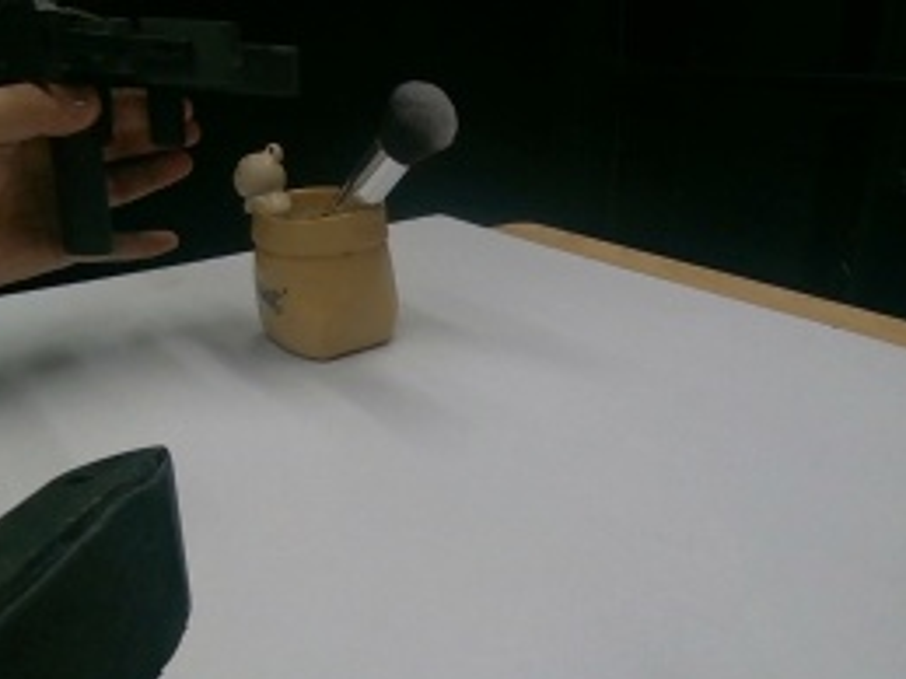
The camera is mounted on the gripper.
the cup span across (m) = 0.07
